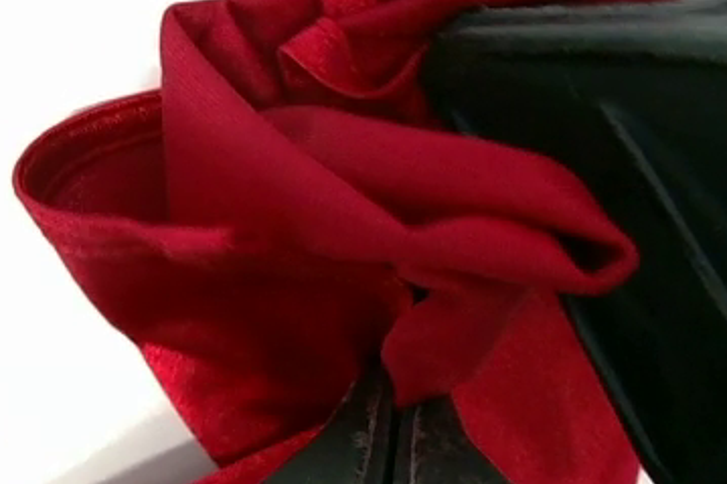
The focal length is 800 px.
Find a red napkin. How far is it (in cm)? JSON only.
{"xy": [274, 219], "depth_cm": 11.6}
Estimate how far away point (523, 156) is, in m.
0.114
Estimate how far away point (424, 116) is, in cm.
13.2
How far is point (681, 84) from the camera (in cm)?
9.4
